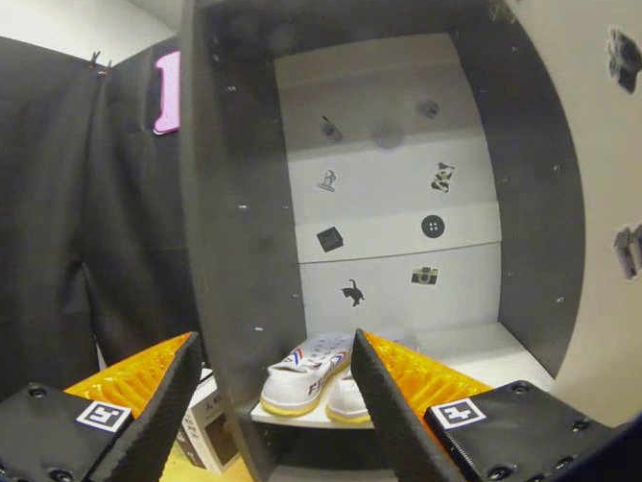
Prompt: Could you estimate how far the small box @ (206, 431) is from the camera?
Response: approx. 354 mm

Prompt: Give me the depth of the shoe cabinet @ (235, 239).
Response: approx. 309 mm

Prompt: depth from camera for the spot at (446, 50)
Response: approx. 440 mm

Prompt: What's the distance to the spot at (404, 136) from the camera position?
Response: approx. 473 mm

